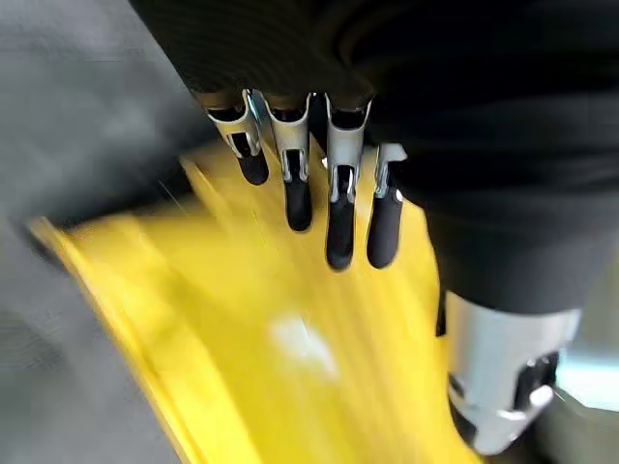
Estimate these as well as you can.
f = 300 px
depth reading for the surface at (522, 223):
2.0 inches
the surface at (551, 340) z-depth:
2.4 inches
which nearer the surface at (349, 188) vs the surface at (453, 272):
the surface at (453, 272)
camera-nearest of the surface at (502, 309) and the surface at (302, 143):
the surface at (502, 309)
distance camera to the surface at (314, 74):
3.0 inches
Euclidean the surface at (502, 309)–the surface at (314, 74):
2.7 inches
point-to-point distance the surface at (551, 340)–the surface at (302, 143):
4.8 inches
